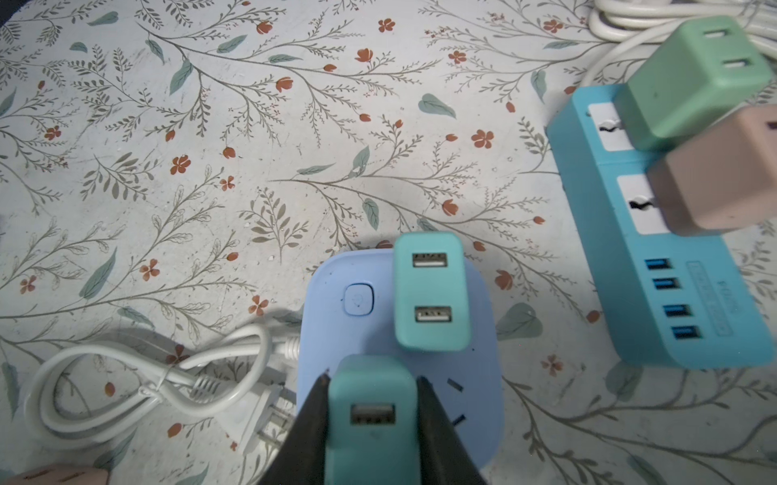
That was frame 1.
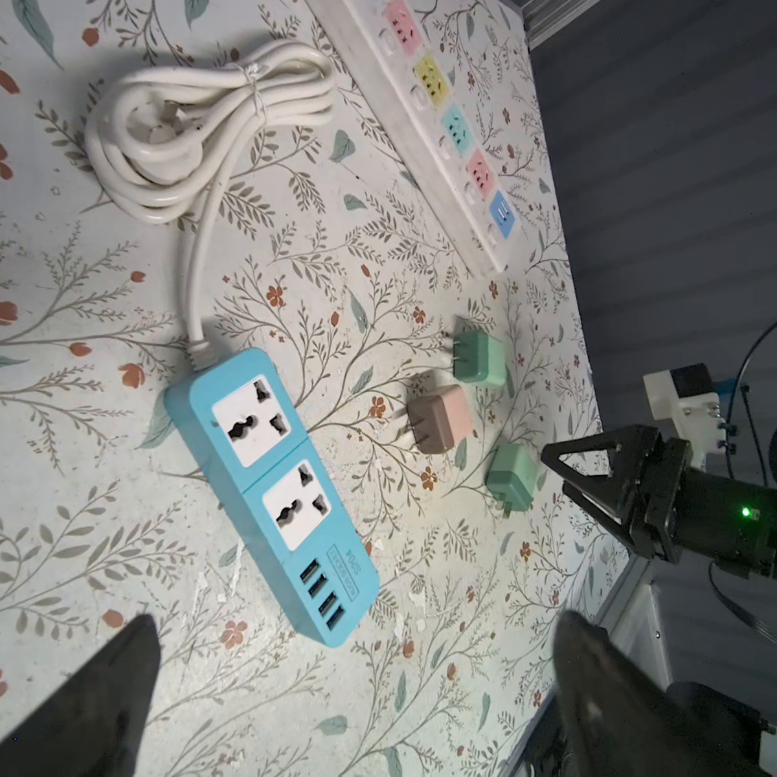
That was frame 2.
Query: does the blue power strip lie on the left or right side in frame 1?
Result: Right
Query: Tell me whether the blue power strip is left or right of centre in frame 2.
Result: Left
